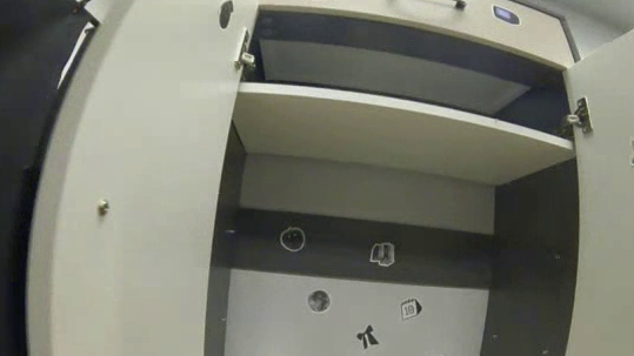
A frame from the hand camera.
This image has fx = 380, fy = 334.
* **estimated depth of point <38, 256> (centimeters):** 12.1
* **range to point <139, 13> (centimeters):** 17.3
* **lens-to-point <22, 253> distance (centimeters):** 66.6
